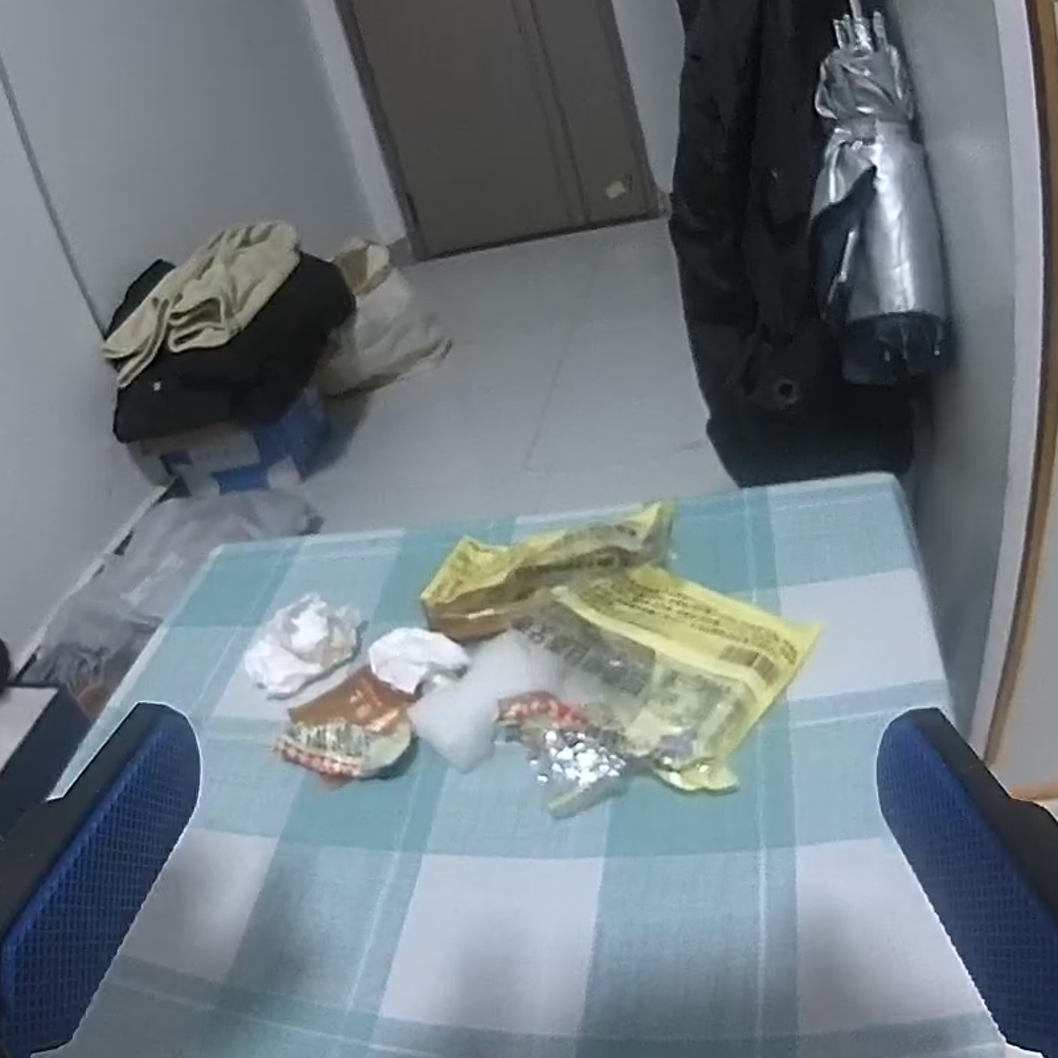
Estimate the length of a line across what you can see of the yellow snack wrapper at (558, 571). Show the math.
Physical size ≈ 12.0 cm
Edge pixels: (420, 597), (666, 552)
Apparent size = √((666 − 420)² + (597 − 552)²) = 250 px
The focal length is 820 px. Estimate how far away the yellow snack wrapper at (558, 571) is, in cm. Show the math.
Depth = focal length × physical size / apparent size = 820 × 12.0 / 250 = 39.4 cm
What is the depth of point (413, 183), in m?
2.54
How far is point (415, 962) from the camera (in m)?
0.26
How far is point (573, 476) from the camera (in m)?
1.30
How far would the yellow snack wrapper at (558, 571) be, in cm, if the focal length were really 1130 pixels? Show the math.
Depth = focal length × physical size / apparent size = 1130 × 12.0 / 250 = 54.2 cm
